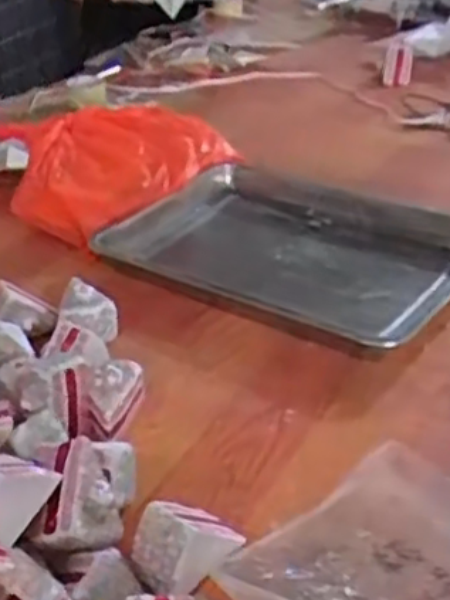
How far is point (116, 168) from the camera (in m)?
1.242
